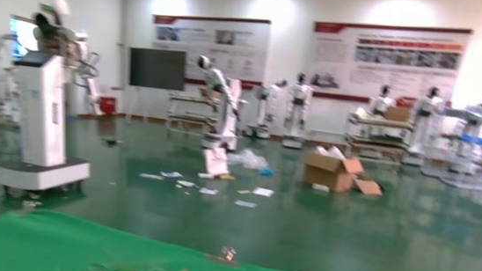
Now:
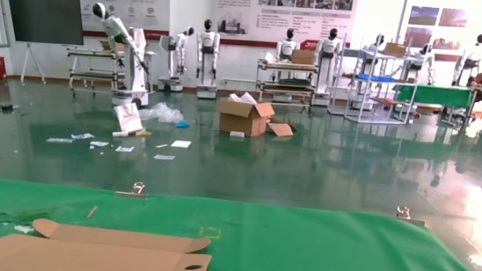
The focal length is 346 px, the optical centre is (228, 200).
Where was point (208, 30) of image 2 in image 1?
[300, 83]
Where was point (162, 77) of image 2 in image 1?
[251, 124]
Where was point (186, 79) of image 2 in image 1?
[273, 127]
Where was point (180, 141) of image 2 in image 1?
[262, 188]
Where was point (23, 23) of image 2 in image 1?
[136, 70]
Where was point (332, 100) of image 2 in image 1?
[426, 160]
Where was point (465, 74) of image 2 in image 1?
out of view
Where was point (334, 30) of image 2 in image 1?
[435, 88]
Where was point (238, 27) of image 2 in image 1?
[331, 81]
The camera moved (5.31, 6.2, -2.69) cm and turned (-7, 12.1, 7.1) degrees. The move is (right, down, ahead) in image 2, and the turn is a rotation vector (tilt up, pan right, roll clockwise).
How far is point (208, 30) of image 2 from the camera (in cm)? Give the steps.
In image 1: (300, 83)
Lens distortion: small
Without the rotation = (300, 83) rotated by (7, -12.1, -7.1) degrees = (210, 32)
Disparity in x = 210 − 208 = 2 px, too small to triangulate
Estimated depth ≈ 612.0 cm
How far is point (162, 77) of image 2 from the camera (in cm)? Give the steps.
In image 1: (251, 124)
Lens distortion: small
Without the rotation = (251, 124) rotated by (7, -12.1, -7.1) degrees = (164, 79)
Disparity in x = 164 − 162 = 2 px, too small to triangulate
Estimated depth ≈ 644.0 cm
